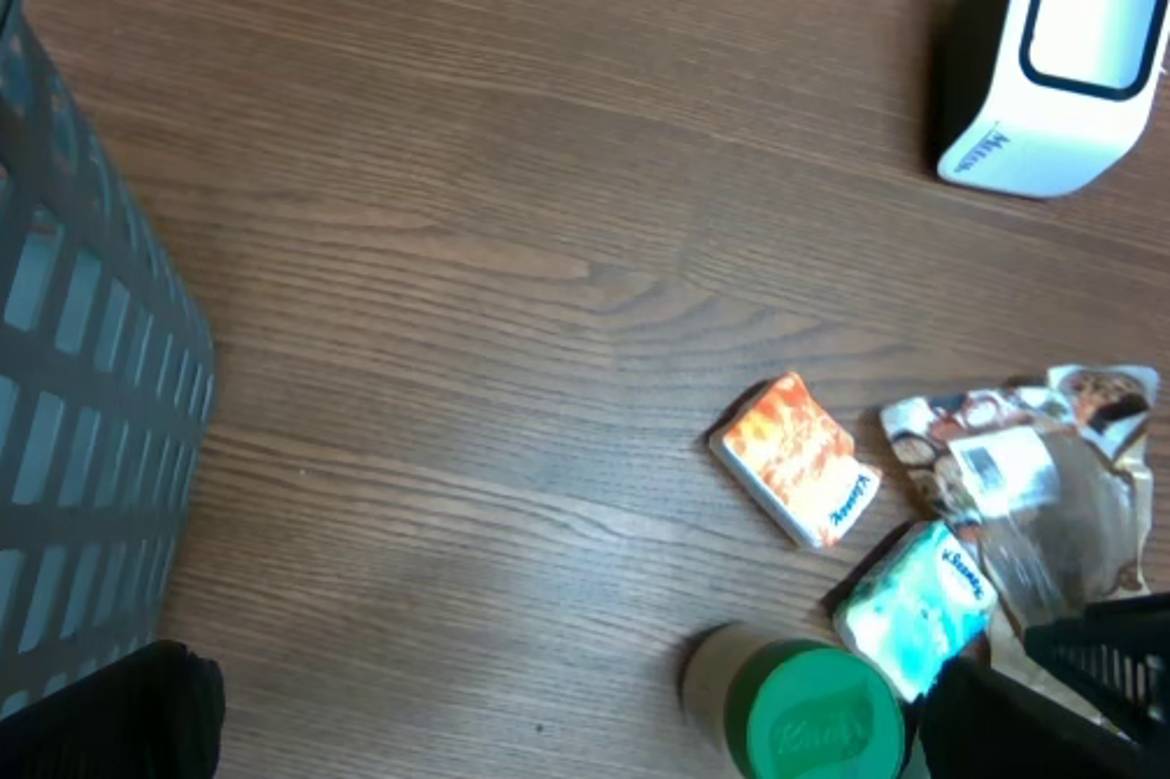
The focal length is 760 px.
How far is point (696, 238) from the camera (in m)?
0.408
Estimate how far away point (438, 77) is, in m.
0.401
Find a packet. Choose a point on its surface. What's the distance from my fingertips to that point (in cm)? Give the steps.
Where the fingertips would meet: pixel (556, 688), depth ~ 9.5 cm
Packet: pixel (785, 449), depth ~ 36.5 cm
Forward = object depth - fingertip depth = 36.5 - 9.5 = 27.0 cm
Right of the fingertips ~ 10.8 cm
Down from the fingertips ~ -2.0 cm
Straight-line distance = sqrt(forward**2 + right**2 + down**2) = sqrt(27.0**2 + 10.8**2 + (-2.0)**2) = 29.1 cm
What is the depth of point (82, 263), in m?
0.184
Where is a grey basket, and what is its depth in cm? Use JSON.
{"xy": [15, 349], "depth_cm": 15.5}
